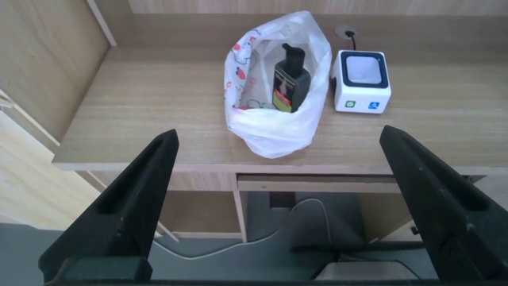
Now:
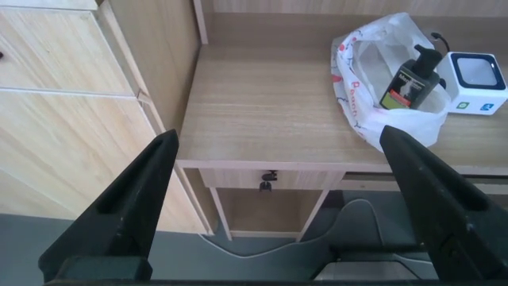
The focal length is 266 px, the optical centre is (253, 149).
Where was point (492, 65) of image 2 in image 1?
[380, 63]
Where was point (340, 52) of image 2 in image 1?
[234, 51]
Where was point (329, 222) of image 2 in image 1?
[278, 222]
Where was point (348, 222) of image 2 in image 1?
[298, 221]
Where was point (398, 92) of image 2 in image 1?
[279, 91]
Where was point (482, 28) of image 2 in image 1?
[398, 26]
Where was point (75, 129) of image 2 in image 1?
out of view
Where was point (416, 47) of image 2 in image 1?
[284, 46]
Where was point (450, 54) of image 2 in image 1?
[340, 52]
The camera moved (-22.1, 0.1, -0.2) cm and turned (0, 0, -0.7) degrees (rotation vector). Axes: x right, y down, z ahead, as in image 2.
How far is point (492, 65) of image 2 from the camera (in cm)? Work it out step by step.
Same point in image 1: (380, 63)
Lens distortion: small
With the camera's turn undone = (380, 63) rotated by (0, 0, 0.7) degrees = (381, 65)
Shift in x = 381 - 492 = -111 px
Pixels from centre = 381 - 253 = 128 px
Depth = (focal length × move right - pixels from centre × move ahead) / shift = (266 × (-22.1) - 128 × (-0.2)) / (-111) = (-5878.6 - (-25.6)) / (-111) = -5853 / (-111) = 52.7 cm
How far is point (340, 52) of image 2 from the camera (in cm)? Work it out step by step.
Same point in image 1: (234, 51)
Lens distortion: small
With the camera's turn undone = (234, 51) rotated by (0, 0, 0.7) degrees = (235, 51)
Shift in x = 235 - 340 = -105 px
Pixels from centre = 235 - 253 = -18 px
Depth = (focal length × move right - pixels from centre × move ahead) / shift = (266 × (-22.1) - (-18) × (-0.2)) / (-105) = (-5878.6 - 3.6) / (-105) = -5882.2 / (-105) = 56.0 cm
